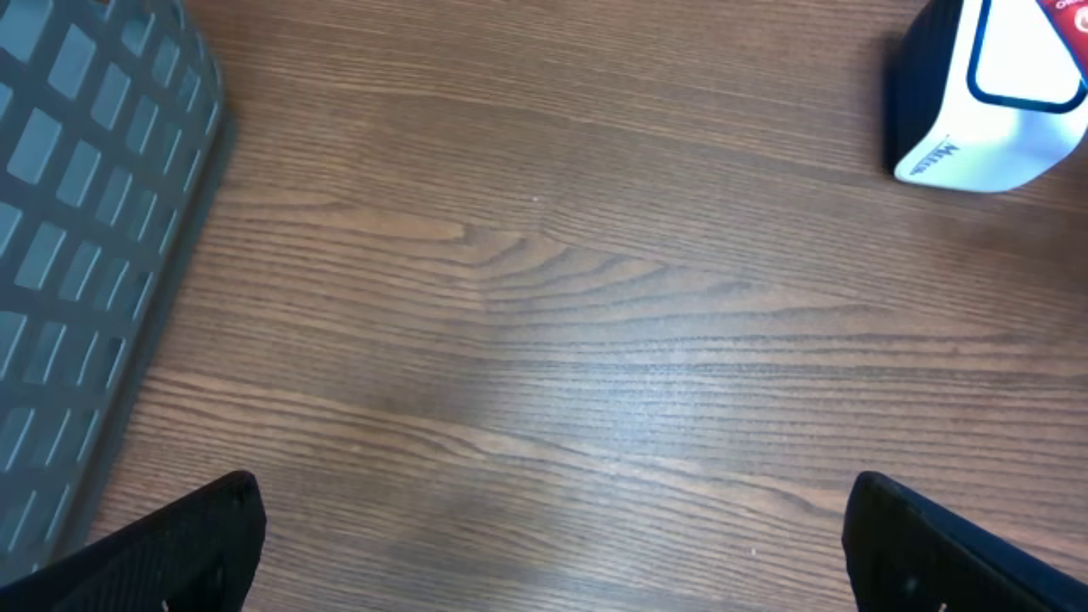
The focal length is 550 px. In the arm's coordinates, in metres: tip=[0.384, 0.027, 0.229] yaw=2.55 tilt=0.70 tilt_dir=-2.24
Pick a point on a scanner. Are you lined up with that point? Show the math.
Scanner: at (997, 94)
Spot straight below the gripper: (516, 463)
Offset right in the image ~ 0.275 m
Offset up in the image ~ 0.213 m
Image right, in the arm's axes = (cos(yaw), sin(yaw)) = (cos(2.55), sin(2.55)) = (-0.830, 0.558)
Image up, in the arm's axes = (-sin(yaw), cos(yaw)) = (-0.558, -0.830)
Move = offset right * image right + offset up * image up = 0.275 * (-0.830, 0.558) + 0.213 * (-0.558, -0.830) = (-0.347, -0.023) m
Goal = tip + move = (0.384, 0.027) + (-0.347, -0.023) = (0.037, 0.004) m
Distance to move = sqrt((-0.347)**2 + (-0.023)**2) = 0.348 m
Lined up (within 0.02 m)? 0.348 >= 0.02, so no
